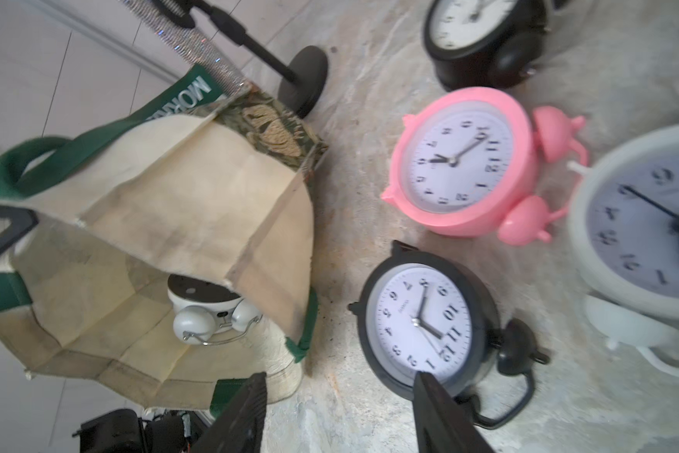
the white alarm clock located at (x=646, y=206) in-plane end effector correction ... Right: 15.6cm; up: 4.0cm
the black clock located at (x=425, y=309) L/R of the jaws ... Right
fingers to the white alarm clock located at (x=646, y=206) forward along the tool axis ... 6.4cm
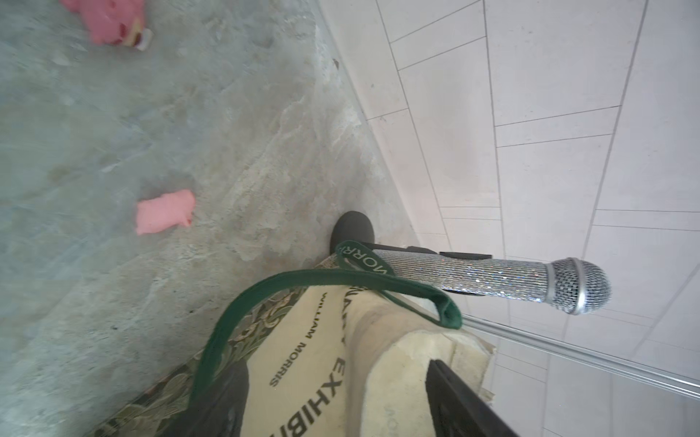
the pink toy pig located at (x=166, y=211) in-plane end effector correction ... Left: 14.8cm; up: 0.7cm
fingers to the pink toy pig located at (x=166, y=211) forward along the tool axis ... 12.8cm
